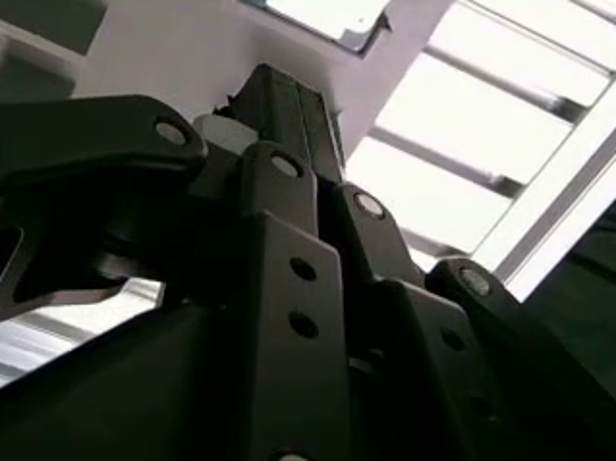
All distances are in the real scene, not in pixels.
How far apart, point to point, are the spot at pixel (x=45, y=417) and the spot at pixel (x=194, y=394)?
0.016 metres
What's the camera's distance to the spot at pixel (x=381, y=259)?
0.115 metres
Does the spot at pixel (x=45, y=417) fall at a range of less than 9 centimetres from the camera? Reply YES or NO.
YES
